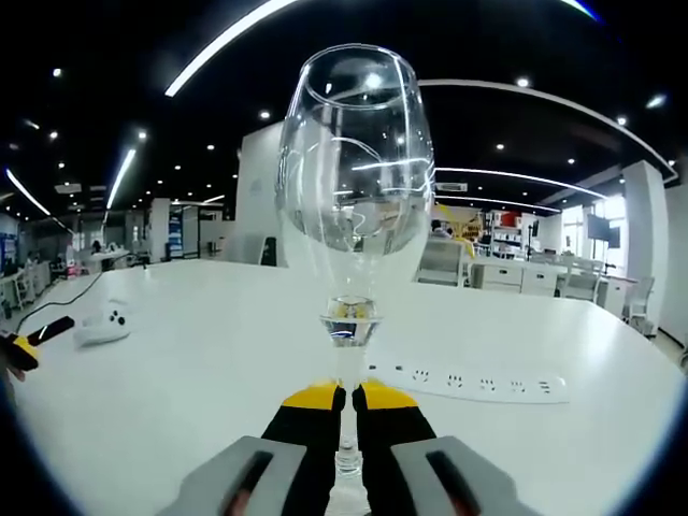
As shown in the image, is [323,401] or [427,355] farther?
[427,355]

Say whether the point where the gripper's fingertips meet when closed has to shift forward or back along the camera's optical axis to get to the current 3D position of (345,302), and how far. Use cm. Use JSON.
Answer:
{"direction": "back", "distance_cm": 4.7}

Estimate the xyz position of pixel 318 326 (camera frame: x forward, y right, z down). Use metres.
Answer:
(0.402, -0.051, 0.104)

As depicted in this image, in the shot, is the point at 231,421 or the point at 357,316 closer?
the point at 357,316

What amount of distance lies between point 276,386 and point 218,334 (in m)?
0.171

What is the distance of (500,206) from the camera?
3.839m

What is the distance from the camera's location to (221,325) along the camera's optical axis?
1.192ft

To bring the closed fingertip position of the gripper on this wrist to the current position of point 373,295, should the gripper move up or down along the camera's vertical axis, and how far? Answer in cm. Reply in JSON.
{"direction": "up", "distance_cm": 4.6}

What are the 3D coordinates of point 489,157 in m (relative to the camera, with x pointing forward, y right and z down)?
(3.173, 2.595, -2.032)

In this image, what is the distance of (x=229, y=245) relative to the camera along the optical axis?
1.737 metres

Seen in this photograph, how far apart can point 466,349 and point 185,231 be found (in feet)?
19.130

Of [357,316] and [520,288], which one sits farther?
[520,288]

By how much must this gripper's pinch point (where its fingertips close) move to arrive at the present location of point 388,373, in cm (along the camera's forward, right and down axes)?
(13.1, 4.0, 7.5)

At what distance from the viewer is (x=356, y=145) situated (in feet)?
0.220

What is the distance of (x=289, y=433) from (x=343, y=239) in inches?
2.64

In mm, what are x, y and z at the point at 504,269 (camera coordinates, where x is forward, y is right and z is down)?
(1532, 1285, 2)

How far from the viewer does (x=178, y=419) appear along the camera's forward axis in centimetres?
13.4

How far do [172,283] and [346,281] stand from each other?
0.806 m

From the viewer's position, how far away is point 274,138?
2.248 metres

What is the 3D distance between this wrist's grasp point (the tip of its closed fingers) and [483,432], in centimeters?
15.1

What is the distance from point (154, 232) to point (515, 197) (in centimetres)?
833.0

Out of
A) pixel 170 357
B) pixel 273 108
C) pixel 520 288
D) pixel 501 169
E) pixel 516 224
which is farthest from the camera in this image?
pixel 516 224

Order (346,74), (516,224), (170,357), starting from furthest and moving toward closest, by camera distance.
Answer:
(516,224)
(170,357)
(346,74)

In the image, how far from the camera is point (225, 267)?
98.0cm

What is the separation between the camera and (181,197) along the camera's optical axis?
4.197 meters

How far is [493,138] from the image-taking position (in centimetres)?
261.0

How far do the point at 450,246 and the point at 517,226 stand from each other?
345.0 centimetres
